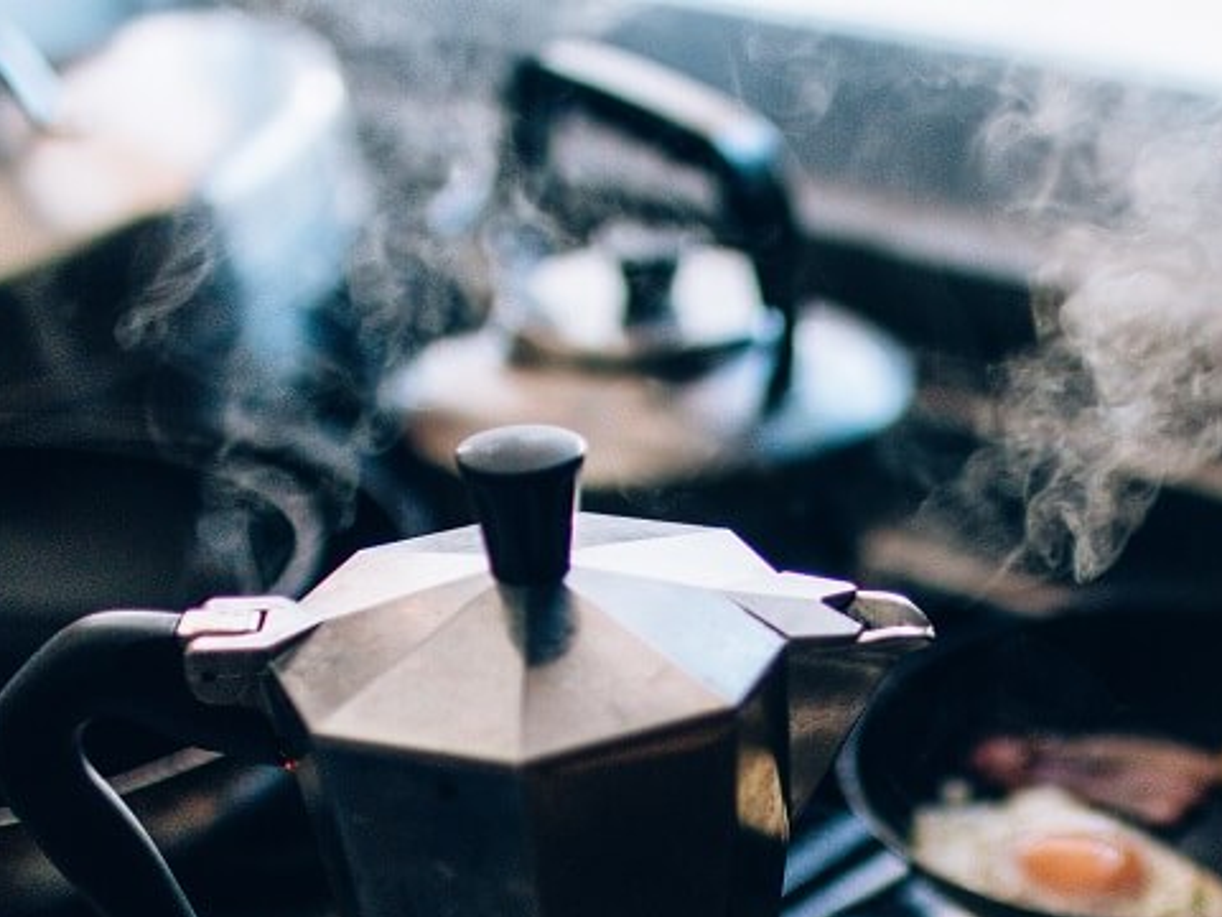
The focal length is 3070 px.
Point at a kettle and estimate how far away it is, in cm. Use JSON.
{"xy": [655, 299], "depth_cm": 96.8}
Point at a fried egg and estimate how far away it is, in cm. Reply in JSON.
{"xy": [1065, 859], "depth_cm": 90.0}
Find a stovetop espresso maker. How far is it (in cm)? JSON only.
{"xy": [512, 846], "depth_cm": 64.4}
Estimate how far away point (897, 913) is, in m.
0.905
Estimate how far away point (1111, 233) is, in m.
1.115
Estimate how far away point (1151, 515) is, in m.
1.056
